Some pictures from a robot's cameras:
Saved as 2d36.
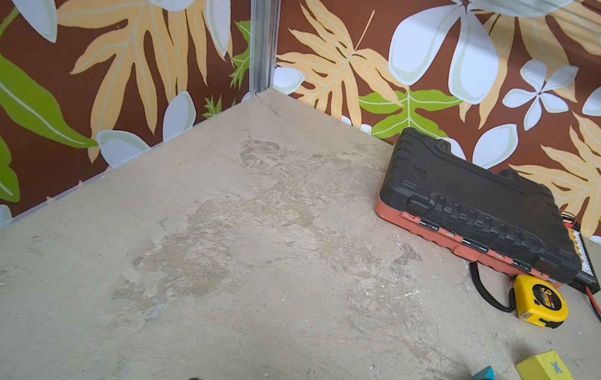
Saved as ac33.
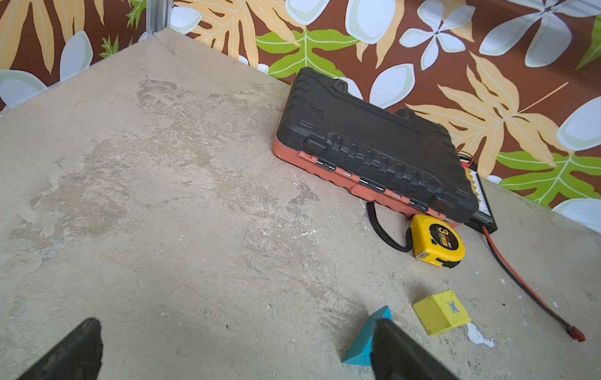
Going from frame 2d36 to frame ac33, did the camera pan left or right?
right
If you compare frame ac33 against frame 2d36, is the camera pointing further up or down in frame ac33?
down
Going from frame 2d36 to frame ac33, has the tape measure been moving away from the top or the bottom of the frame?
the bottom
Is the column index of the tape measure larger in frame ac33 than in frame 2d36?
no
